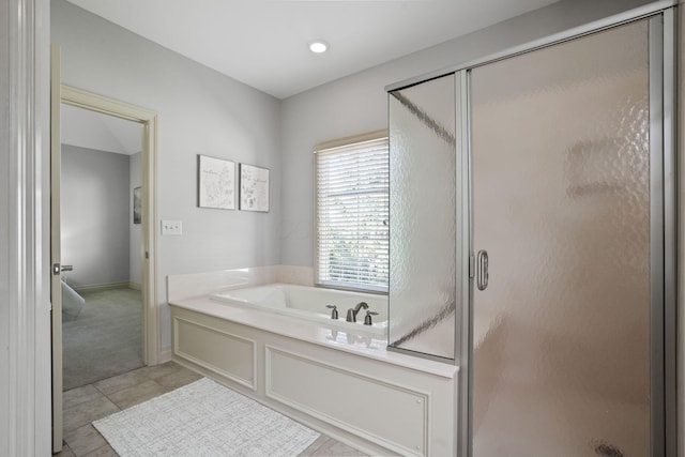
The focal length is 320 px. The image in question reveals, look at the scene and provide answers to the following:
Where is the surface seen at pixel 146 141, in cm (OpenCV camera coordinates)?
(-158, -70, 257)

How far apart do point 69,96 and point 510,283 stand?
2856 millimetres

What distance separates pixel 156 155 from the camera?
2.58 m

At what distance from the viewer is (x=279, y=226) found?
3656mm

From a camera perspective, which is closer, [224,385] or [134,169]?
[224,385]

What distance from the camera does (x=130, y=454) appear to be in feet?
5.14

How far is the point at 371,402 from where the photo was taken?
1566mm

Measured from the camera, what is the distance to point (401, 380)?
1483mm

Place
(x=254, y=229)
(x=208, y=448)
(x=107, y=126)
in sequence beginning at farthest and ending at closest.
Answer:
(x=107, y=126) → (x=254, y=229) → (x=208, y=448)

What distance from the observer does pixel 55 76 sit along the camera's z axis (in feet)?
5.03

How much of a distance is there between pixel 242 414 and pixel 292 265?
5.77ft

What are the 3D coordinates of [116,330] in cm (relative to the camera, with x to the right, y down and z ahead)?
(-245, 110, 346)

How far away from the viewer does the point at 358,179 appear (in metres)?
3.06

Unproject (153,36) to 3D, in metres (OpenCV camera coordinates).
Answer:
(-1.48, -1.50, 2.50)

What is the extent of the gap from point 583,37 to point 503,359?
4.27ft

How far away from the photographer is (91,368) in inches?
98.8

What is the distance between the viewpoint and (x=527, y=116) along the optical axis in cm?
132

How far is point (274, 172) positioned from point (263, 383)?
228cm

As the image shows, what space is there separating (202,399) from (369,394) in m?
1.19

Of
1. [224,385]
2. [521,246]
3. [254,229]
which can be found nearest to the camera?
[521,246]

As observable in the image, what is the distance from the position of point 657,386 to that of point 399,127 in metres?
1.44

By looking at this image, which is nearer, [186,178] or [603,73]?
[603,73]

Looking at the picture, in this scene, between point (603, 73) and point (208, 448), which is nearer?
point (603, 73)
